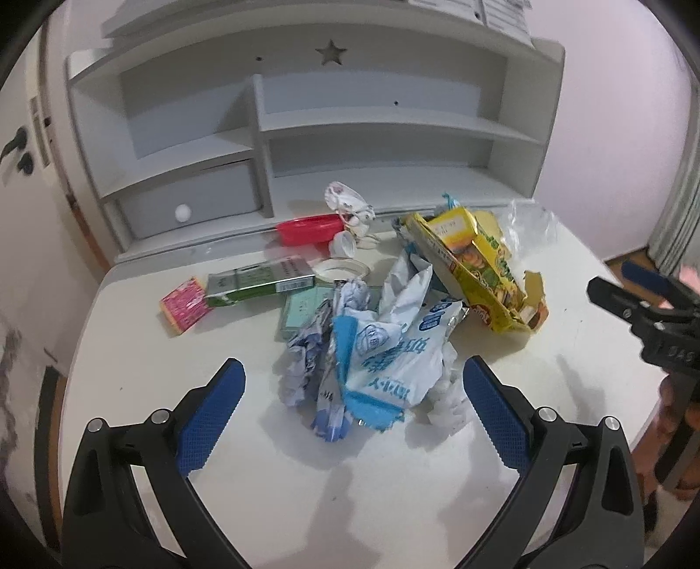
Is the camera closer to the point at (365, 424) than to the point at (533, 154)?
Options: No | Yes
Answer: Yes
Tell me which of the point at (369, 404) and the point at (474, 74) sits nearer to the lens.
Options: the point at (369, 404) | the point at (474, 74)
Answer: the point at (369, 404)
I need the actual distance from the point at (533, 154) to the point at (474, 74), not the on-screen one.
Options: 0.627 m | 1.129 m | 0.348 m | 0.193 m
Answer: 0.193 m
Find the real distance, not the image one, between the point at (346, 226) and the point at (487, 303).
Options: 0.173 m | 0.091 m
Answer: 0.173 m
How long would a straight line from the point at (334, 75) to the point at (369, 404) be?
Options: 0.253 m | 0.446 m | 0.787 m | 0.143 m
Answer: 0.446 m
